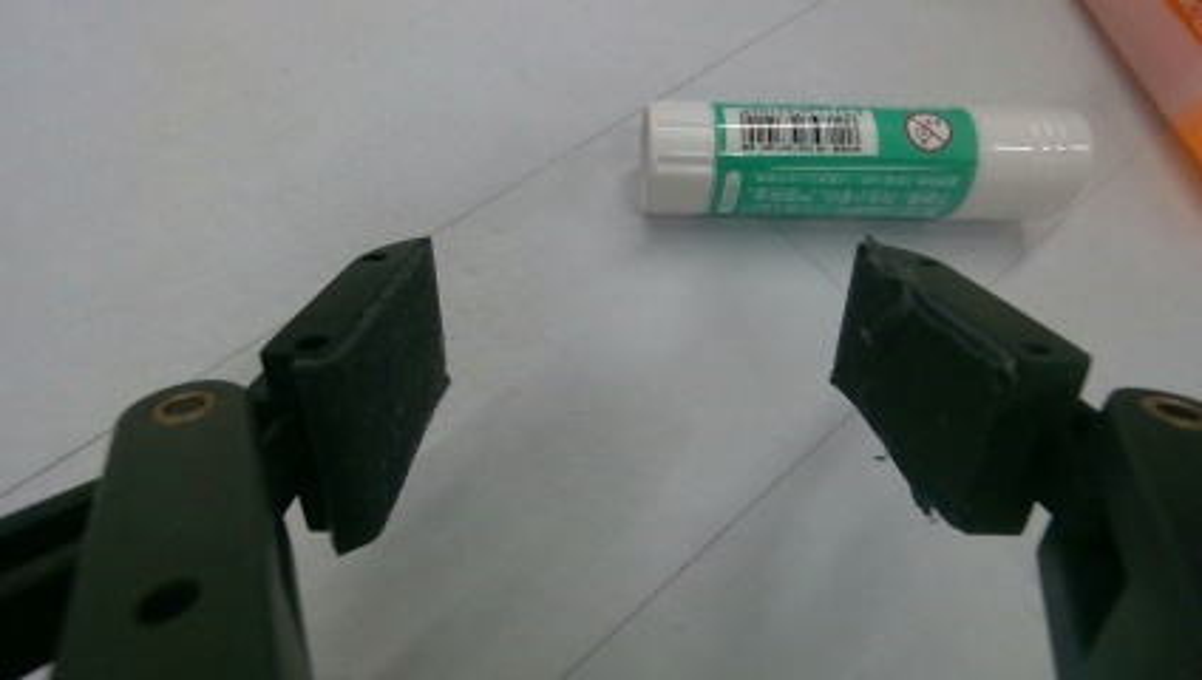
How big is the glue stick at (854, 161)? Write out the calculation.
Actual span ≈ 9.7 cm
Opposite edges: (642, 158), (1089, 166)
Span in pixels = √((1089 - 642)² + (166 - 158)²) = 447 px
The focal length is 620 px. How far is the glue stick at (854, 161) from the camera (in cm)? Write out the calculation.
Depth = focal length × actual span / span in pixels = 620 × 9.7 / 447 = 13.5 cm
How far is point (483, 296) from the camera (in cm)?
14.0
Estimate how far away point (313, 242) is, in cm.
14.5
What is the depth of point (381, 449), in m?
0.081
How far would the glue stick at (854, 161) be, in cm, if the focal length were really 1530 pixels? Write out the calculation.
Depth = focal length × actual span / span in pixels = 1530 × 9.7 / 447 = 33.2 cm
